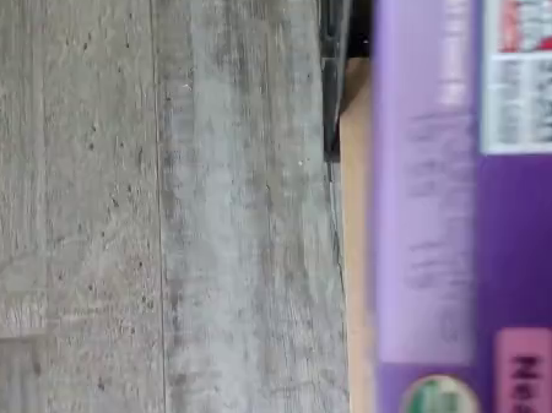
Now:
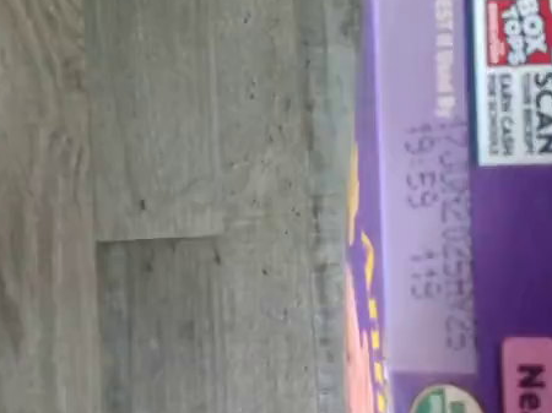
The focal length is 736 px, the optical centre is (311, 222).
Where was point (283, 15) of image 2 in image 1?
[136, 38]
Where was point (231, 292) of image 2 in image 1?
out of view
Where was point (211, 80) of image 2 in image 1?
[37, 124]
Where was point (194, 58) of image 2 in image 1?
[15, 95]
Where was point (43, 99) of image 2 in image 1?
out of view
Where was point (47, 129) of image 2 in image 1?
out of view
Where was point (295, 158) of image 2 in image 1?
[147, 229]
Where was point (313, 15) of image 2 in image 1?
[176, 38]
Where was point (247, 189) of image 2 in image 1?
[81, 271]
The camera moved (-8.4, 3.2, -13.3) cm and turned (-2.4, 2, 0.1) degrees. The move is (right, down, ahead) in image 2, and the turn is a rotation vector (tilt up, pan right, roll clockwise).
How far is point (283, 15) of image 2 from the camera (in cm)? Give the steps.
Match in image 1: (136, 38)
Lens distortion: small
With the camera's turn undone = (136, 38) rotated by (2.4, -2, -0.1) degrees = (106, 3)
Shift in x = 106 − 283 = -177 px
Pixels from centre = 106 − 311 = -205 px
Depth = (focal length × move right − pixels from centre × move ahead) / shift = (736 × (-8.4) − (-205) × (-13.3)) / (-177) = (-6182.4 − 2726.5) / (-177) = -8908.9 / (-177) = 50.3 cm
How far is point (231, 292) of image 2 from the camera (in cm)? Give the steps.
Match in image 1: out of view, so can't triangulate
Depth by eye ≈ 49.5 cm
